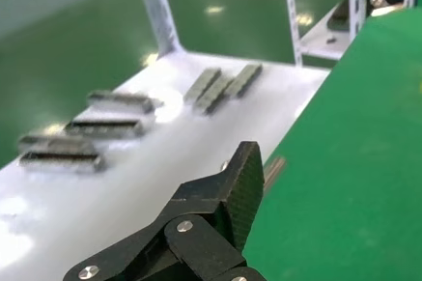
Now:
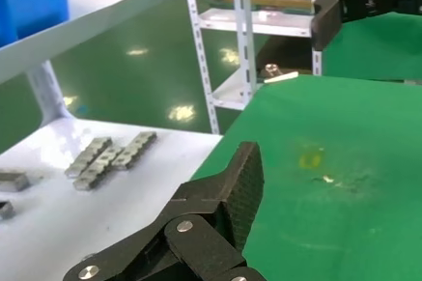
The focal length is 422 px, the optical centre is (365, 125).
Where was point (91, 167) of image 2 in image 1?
[206, 94]
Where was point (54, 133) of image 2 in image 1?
[170, 64]
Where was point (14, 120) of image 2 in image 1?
[118, 70]
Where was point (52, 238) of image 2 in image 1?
[179, 155]
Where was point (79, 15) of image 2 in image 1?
out of view
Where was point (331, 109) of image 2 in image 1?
out of view
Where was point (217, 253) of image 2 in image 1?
on the gripper
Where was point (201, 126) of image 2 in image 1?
hidden
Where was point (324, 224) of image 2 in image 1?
out of view
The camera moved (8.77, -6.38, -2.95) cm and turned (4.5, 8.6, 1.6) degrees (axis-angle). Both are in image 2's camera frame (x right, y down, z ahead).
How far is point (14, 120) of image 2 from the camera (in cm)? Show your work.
Match in image 1: (118, 70)
Lens distortion: too large to triangulate
Depth: about 209.9 cm
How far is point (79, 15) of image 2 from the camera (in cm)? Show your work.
Match in image 1: out of view, so can't triangulate
Depth: about 37.9 cm
